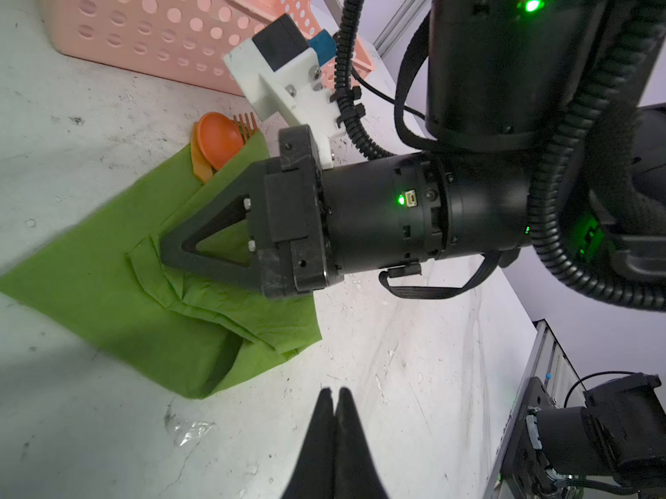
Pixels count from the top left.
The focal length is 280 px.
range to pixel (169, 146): 0.209 meters
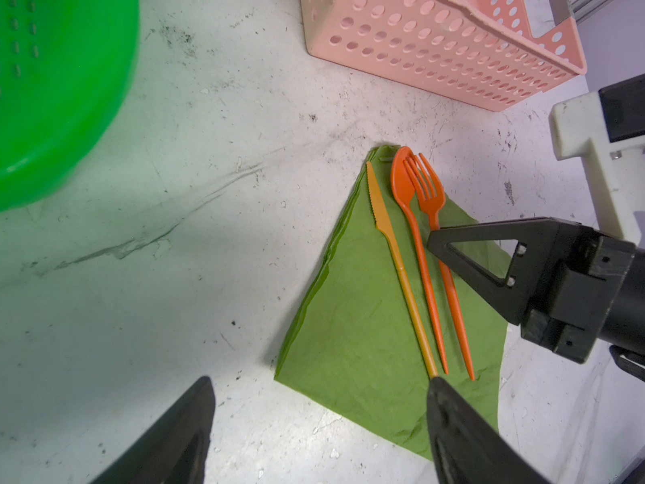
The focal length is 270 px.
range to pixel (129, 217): 0.145 meters
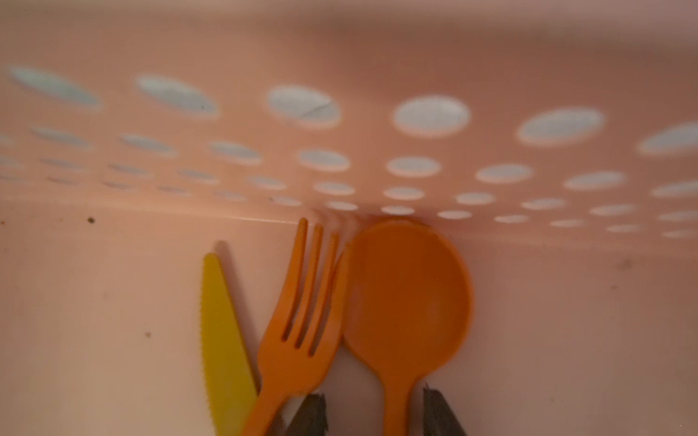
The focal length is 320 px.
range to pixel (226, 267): 0.099 meters
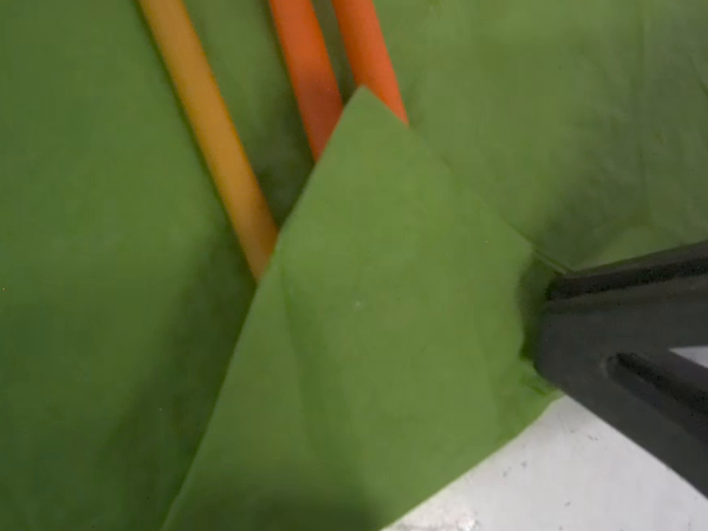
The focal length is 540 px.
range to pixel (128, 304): 0.092 meters
